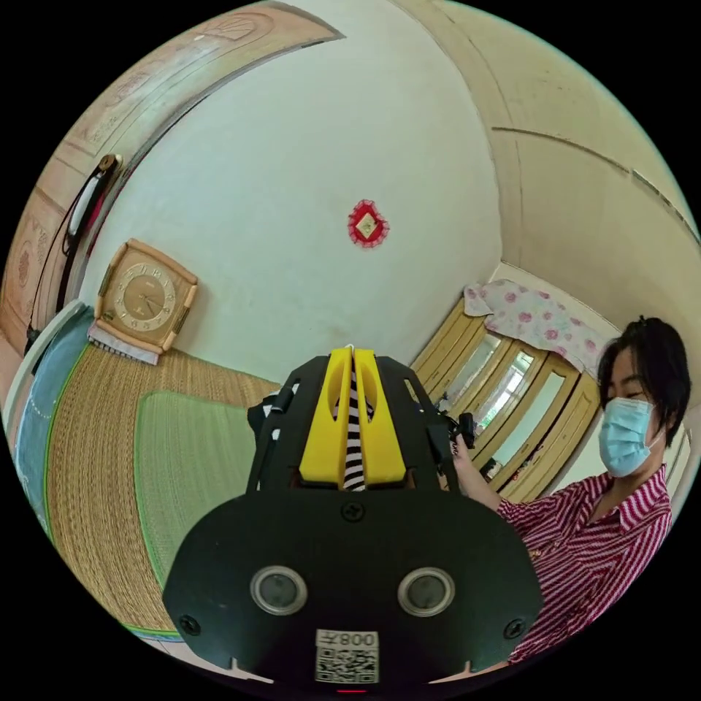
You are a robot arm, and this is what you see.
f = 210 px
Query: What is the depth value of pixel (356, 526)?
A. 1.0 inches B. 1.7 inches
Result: B
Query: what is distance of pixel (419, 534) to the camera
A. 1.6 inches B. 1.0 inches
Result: A
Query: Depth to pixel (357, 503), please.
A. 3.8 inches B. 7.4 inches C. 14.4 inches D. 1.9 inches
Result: D
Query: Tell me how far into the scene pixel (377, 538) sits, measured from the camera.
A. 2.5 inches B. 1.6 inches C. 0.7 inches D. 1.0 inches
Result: B
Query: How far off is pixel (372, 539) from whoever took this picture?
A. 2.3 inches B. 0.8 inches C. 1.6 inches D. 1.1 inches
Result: C
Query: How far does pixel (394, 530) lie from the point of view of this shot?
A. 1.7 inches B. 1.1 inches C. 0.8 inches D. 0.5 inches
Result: A
